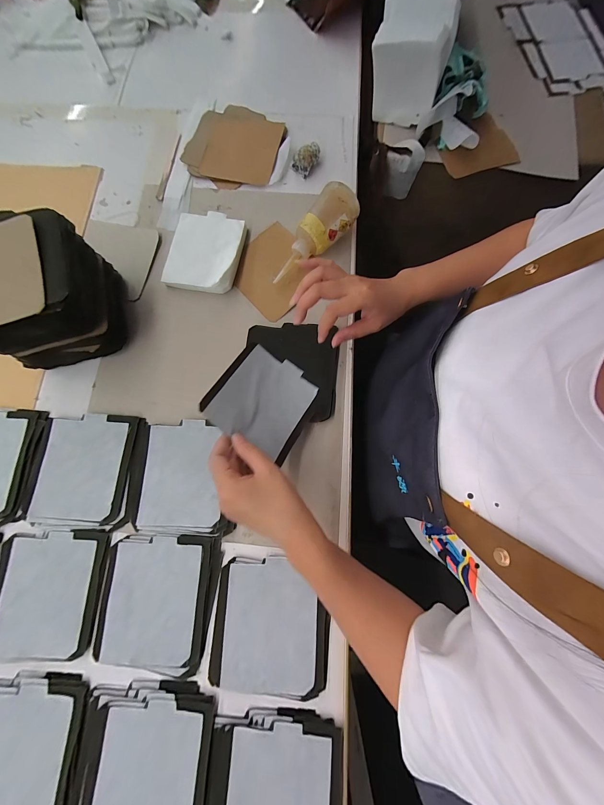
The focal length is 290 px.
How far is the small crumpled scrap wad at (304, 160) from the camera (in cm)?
49.2
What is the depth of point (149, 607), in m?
0.351
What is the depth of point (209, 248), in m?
0.441
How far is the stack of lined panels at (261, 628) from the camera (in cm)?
33.7
